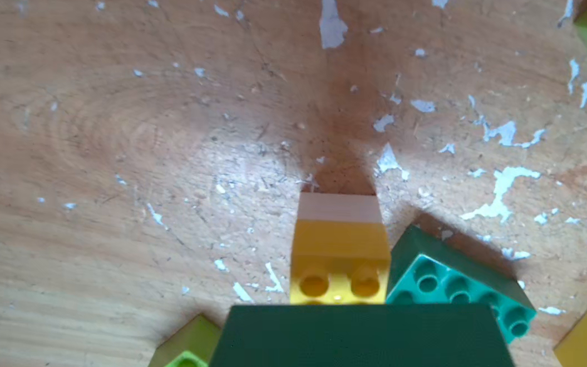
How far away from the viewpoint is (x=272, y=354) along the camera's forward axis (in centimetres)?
7.7

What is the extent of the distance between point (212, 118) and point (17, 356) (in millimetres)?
147

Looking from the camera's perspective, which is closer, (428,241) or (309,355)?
(309,355)

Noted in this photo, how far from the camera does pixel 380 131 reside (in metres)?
0.139

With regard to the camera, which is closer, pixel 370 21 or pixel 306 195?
pixel 370 21

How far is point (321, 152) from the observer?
0.145 metres

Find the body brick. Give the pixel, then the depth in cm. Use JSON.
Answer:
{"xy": [359, 341], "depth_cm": 7.7}

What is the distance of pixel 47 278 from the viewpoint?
0.179 metres

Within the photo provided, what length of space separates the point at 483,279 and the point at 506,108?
0.066 m

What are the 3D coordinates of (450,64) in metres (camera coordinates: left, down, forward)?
(-0.057, -0.040, 0.126)

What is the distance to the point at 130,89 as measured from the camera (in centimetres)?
14.1

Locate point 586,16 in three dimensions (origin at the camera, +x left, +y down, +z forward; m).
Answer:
(-0.101, -0.054, 0.113)

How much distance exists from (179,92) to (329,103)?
52mm

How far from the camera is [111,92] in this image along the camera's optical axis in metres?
0.142

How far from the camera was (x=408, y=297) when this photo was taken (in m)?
0.146

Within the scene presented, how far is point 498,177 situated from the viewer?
14.3cm

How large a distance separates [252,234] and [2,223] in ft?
0.313
